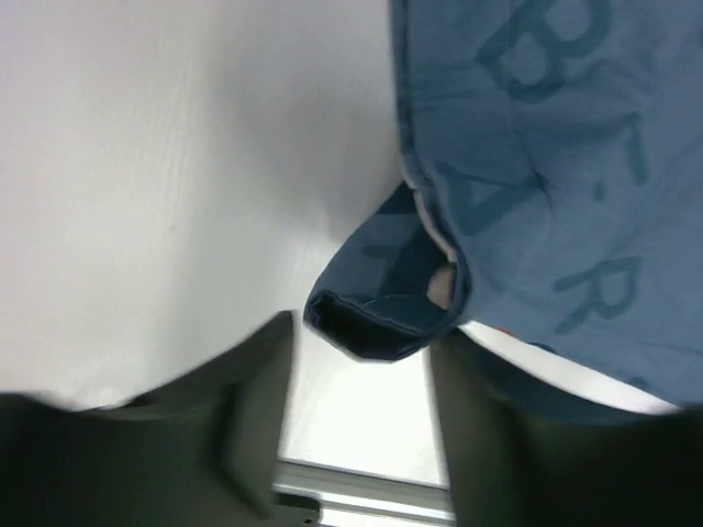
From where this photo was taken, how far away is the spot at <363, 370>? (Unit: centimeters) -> 29.0
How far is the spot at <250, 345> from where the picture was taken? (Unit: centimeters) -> 10.7
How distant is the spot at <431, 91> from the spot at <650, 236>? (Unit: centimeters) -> 15.9
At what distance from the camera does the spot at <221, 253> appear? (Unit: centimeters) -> 24.4
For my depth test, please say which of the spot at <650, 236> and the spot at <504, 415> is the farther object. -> spot at <650, 236>
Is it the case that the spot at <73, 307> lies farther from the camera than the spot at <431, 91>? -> Yep.
